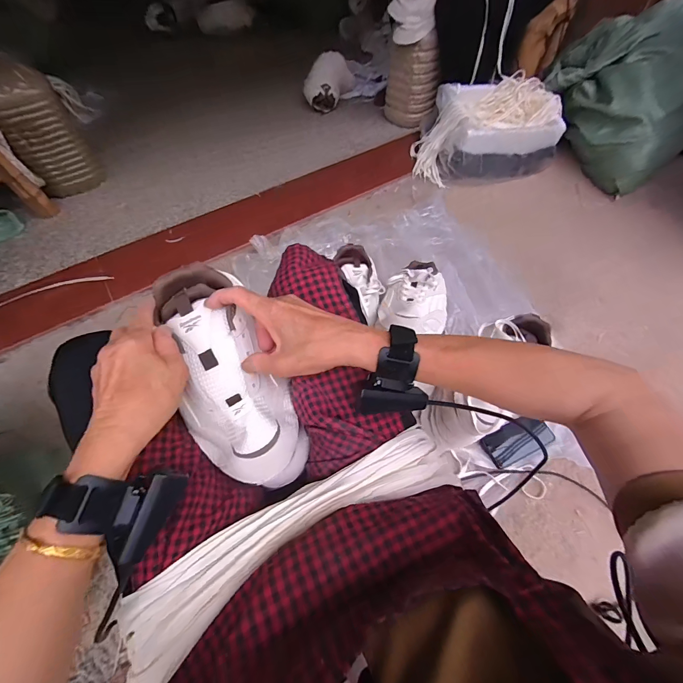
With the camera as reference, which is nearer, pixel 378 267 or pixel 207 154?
pixel 378 267

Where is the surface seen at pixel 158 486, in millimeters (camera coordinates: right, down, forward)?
(-148, 117, 276)

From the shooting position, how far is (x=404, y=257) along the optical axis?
38.39 inches

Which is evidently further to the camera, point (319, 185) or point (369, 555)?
point (319, 185)

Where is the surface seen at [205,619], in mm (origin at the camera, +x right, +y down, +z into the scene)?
(-118, 241, 295)

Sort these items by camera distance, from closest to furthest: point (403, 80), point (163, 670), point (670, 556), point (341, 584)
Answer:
point (670, 556), point (341, 584), point (163, 670), point (403, 80)

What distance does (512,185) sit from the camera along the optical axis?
1.08 metres

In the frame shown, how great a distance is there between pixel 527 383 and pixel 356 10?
223.8 centimetres

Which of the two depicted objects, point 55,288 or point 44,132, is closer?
point 55,288

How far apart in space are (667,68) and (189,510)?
1595 millimetres

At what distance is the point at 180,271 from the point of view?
0.38 metres

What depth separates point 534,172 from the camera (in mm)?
1101

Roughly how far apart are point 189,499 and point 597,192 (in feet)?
4.54

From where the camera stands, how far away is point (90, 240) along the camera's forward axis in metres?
1.01

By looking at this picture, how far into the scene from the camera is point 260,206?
110.4cm

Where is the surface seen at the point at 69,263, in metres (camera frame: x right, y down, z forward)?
(-0.778, -0.223, 0.971)

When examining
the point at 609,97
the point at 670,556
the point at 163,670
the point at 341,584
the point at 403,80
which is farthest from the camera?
the point at 403,80

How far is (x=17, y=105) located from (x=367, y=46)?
151.4cm

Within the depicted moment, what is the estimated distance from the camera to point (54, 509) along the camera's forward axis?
22.4cm

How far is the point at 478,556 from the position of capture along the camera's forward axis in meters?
0.24

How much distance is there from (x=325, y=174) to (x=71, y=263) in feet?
2.71

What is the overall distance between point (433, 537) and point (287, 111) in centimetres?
166.3

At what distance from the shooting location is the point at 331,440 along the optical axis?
0.38 m
